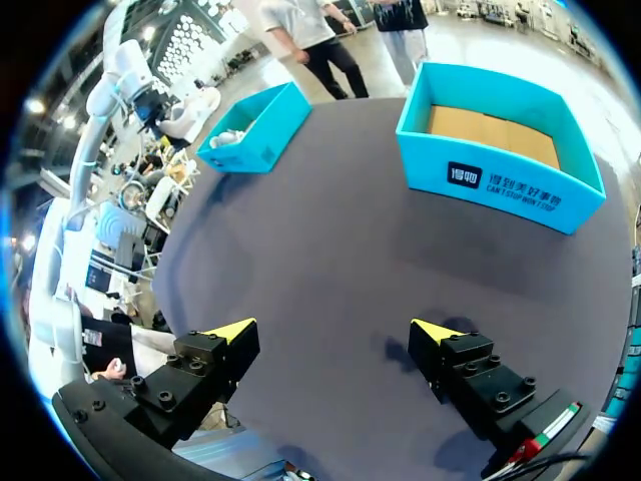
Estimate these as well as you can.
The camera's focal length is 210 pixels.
(1) Say the depth of pixel (206, 304).
Solution: Estimated at 20.2 inches.
(2) Which one is closer up, pixel (314, 127) or pixel (463, 355)?
Solution: It's pixel (463, 355).
(3) camera to pixel (507, 175) distance pls
Solution: Maybe 8.5 inches.
